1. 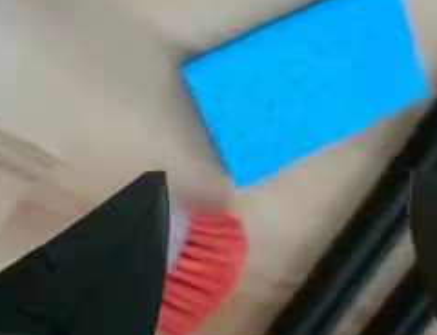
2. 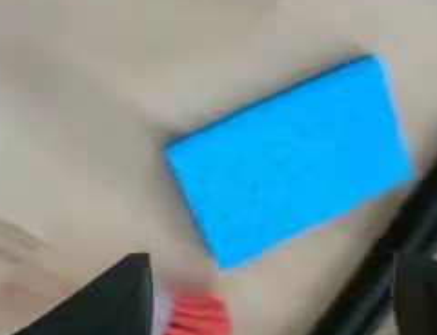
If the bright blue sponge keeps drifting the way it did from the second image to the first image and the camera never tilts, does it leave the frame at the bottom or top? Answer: top
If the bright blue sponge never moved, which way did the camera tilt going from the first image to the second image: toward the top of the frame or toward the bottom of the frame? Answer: toward the top of the frame
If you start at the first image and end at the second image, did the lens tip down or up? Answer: up
